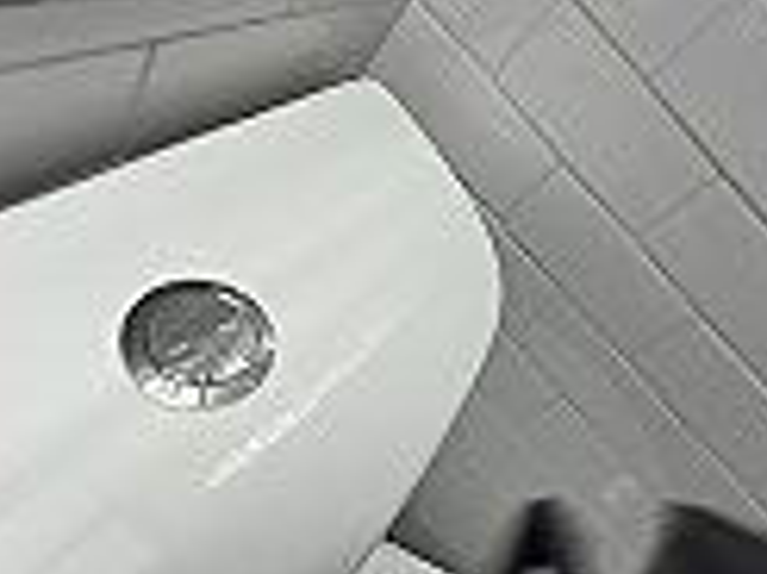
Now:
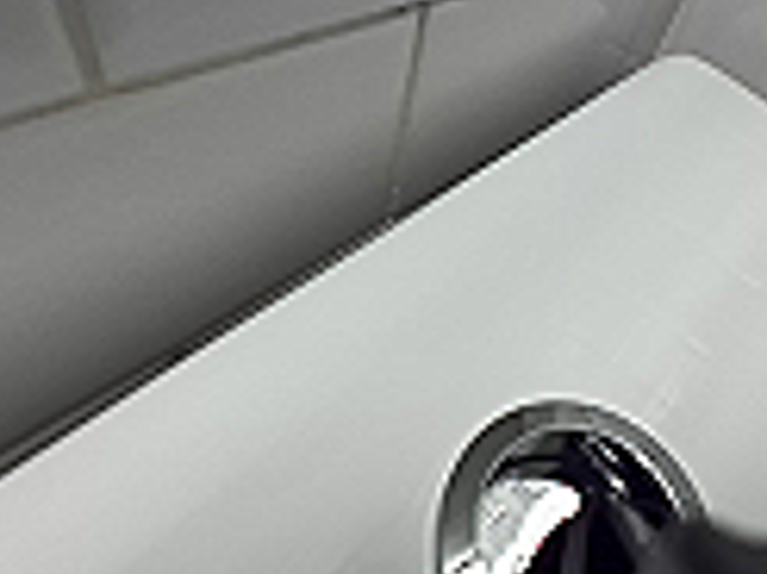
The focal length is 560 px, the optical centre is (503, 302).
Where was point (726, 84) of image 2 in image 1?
[396, 109]
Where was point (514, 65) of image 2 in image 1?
[221, 70]
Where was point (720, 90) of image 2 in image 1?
[388, 111]
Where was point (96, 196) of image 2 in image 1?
out of view
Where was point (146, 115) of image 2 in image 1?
out of view
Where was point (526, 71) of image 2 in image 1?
[234, 74]
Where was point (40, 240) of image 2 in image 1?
out of view
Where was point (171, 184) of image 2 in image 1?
out of view
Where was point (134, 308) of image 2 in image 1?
out of view
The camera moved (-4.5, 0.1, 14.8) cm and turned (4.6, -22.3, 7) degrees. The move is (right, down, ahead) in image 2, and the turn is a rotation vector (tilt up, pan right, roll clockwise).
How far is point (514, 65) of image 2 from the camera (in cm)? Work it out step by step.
Same point in image 1: (221, 70)
Lens distortion: small
Corrected for the turn = (221, 70) rotated by (-4.6, 22.3, -7) degrees = (444, 162)
Parallax in y = 162 - 65 = 97 px
Pixels from centre = 162 - 302 = -140 px
Depth = (focal length * move down - pixels from centre * move ahead) / parallax = (560 * 0.1 - (-140) * 14.8) / 97 = (56 - (-2072)) / 97 = 2128 / 97 = 21.9 cm
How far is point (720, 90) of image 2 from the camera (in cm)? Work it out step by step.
Same point in image 1: (388, 111)
Lens distortion: small
Corrected for the turn = (388, 111) rotated by (-4.6, 22.3, -7) degrees = (589, 164)
Parallax in x = 589 - 720 = -131 px
Pixels from centre = 589 - 503 = 86 px
Depth = (focal length * move right - pixels from centre * move ahead) / parallax = (560 * (-4.5) - 86 * 14.8) / (-131) = (-2520 - 1272.8) / (-131) = -3792.8 / (-131) = 29.0 cm
